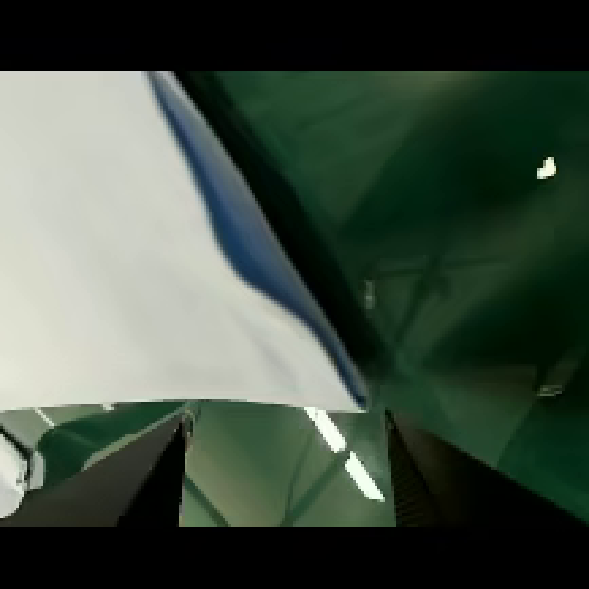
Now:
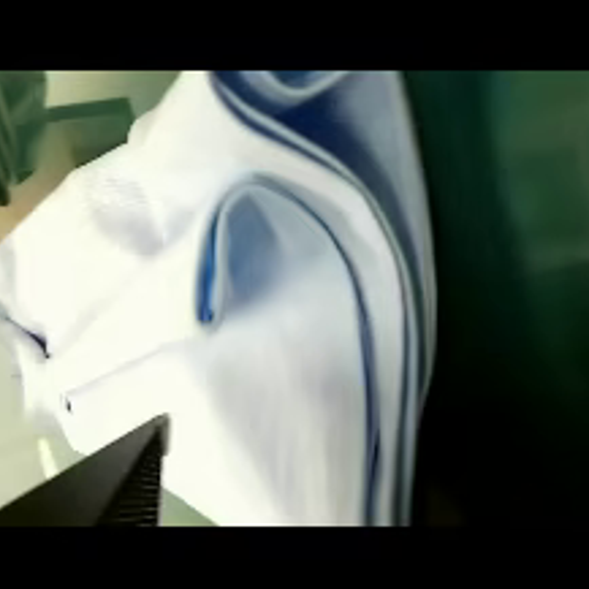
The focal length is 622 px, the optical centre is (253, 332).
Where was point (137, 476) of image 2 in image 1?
on the gripper
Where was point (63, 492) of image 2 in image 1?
on the gripper
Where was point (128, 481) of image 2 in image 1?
on the gripper
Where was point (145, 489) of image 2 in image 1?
on the gripper
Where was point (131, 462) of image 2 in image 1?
on the gripper
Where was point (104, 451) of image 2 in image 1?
on the gripper
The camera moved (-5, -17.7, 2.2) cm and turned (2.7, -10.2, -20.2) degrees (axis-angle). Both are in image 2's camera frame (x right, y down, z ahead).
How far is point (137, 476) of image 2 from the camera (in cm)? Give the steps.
In image 1: it moves with the camera, so can't triangulate
Depth by eye ≈ 13.1 cm
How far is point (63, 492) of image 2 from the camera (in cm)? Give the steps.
In image 1: it moves with the camera, so can't triangulate
Depth by eye ≈ 11.4 cm
